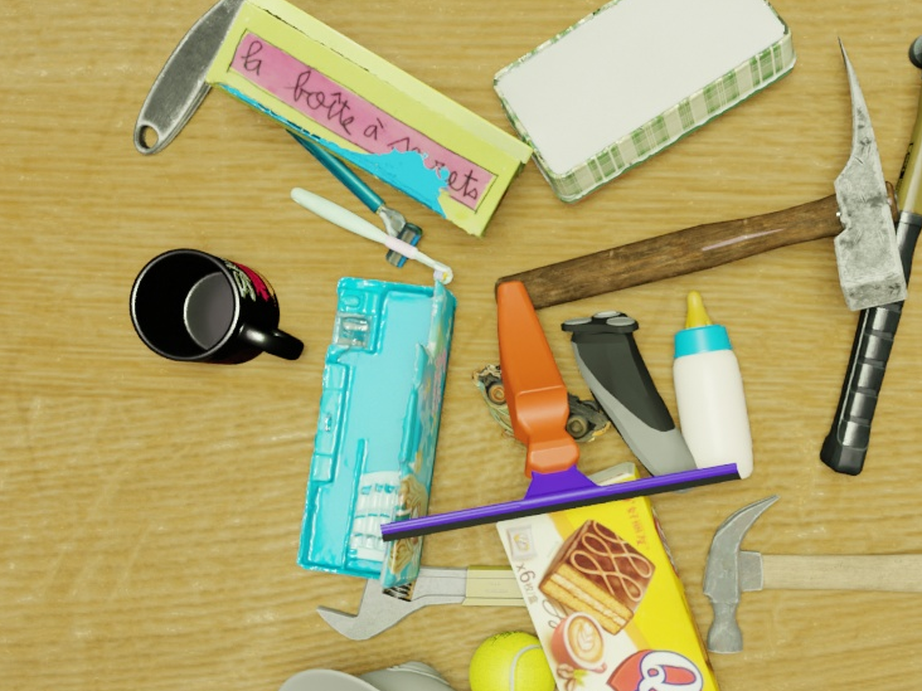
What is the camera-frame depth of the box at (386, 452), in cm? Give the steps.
Edge pixels: (399, 282), (358, 577)
Real size parallel to the image plane: about 21.9 cm
Size in the image = sqrt((399 - 358)^2 + (577 - 282)^2) = 298 px
Focal length: about 1160 px
Distance from the camera = focal length * real size / size in the image = 1160 * 21.9 / 298 = 85.2 cm
